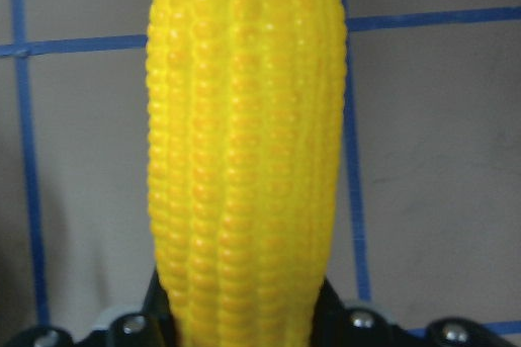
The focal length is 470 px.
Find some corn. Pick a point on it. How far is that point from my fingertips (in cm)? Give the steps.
Where the fingertips would meet: pixel (234, 281), depth ≈ 16.0 cm
Corn: pixel (245, 65), depth ≈ 10.5 cm
Ahead = object depth − fingertip depth = 10.5 − 16.0 = -5.5 cm
Right of the fingertips ≈ -0.2 cm
Down from the fingertips ≈ -6.8 cm
Distance = √(ahead² + right² + down²) = √((-5.5)² + (-0.2)² + (-6.8)²) = 8.7 cm
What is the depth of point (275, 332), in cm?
11.8
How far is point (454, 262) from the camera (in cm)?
35.9
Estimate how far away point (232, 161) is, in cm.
10.8
